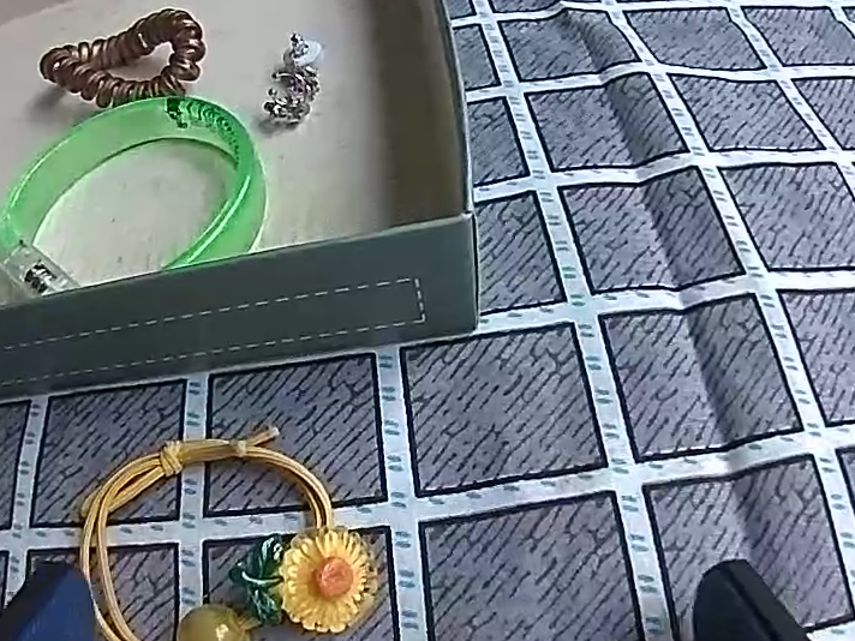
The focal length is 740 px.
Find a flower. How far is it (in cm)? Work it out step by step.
Pixel: (327, 574)
Edge pixels: (281, 580), (374, 580)
Apparent size = 374 − 281 = 93 px
Physical size ≈ 1.7 cm
Depth = focal length × physical size ÷ apparent size = 740 × 1.7 ÷ 93 = 13.5 cm
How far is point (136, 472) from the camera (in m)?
0.146
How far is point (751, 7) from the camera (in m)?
0.209
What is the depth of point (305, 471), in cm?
14.1
